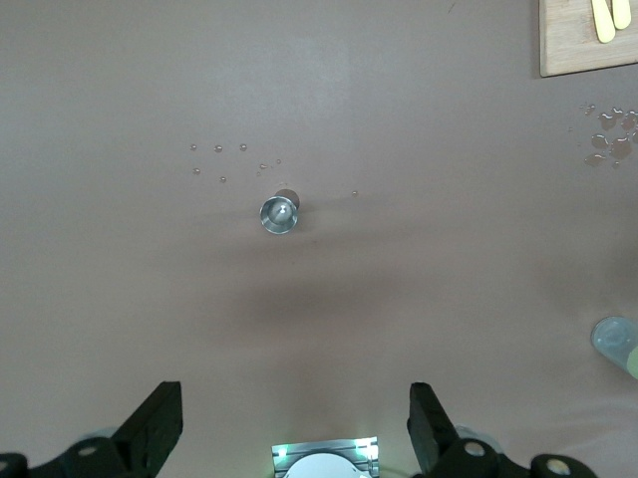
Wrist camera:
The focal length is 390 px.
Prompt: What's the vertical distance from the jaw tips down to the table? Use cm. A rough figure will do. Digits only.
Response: 45

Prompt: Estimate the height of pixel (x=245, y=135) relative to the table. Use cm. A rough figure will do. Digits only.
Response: 0

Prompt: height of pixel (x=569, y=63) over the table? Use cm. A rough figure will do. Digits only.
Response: 2

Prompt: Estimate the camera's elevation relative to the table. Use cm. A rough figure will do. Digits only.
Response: 60

